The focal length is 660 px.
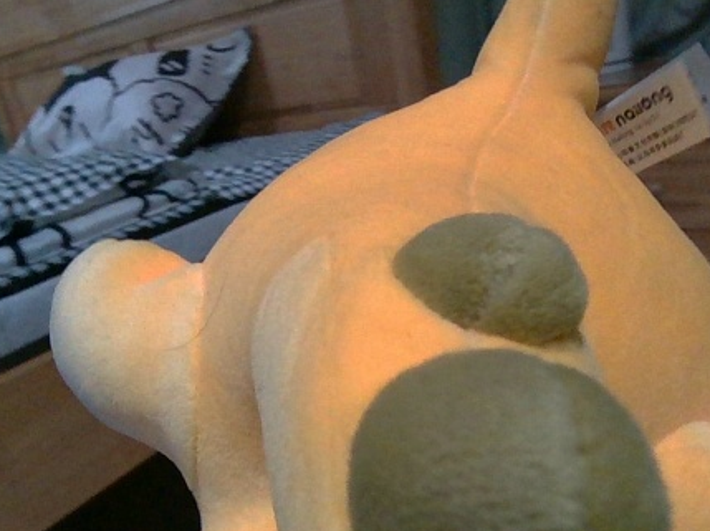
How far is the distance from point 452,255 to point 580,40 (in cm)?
12.9

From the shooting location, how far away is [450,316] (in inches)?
2.44

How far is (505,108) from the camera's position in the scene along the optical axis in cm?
15.1

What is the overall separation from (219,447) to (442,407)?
76mm

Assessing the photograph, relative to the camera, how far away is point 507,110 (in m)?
0.150

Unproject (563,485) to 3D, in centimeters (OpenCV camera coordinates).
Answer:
(1.4, 1.5, 4.4)

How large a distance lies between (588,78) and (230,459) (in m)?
0.129

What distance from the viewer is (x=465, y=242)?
65 millimetres

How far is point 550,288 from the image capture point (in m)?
0.061

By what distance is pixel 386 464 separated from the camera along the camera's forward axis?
0.051 m

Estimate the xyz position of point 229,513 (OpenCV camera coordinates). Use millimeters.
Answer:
(-22, 44, 113)

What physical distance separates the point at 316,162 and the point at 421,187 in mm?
26

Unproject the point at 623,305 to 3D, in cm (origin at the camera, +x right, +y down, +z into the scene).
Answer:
(5.0, 0.8, 12.4)

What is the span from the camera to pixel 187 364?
0.126 m

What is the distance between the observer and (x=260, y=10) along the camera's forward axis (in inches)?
49.37

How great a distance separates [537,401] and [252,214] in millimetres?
94

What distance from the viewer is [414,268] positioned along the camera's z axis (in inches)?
2.69
